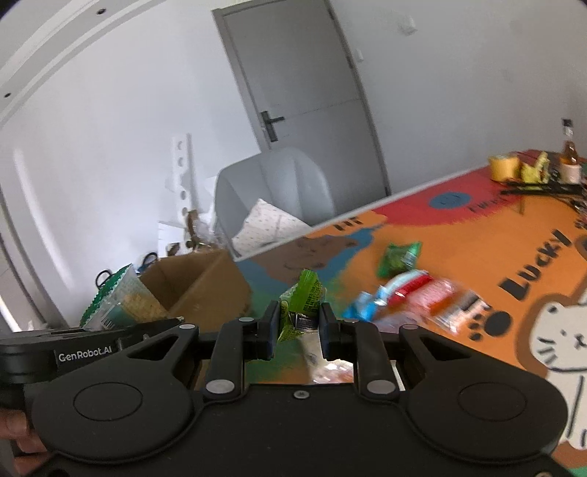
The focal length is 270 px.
The grey door at pixel (304,80) further away than the glossy lime-green packet at pixel (302,308)?
Answer:
Yes.
farther from camera: the spot at pixel (169,216) or the spot at pixel (487,195)?
Answer:
The spot at pixel (169,216).
In this photo, does the spot at pixel (203,212) lie less than 8 feet from the point the shot was taken from?
Answer:
Yes.
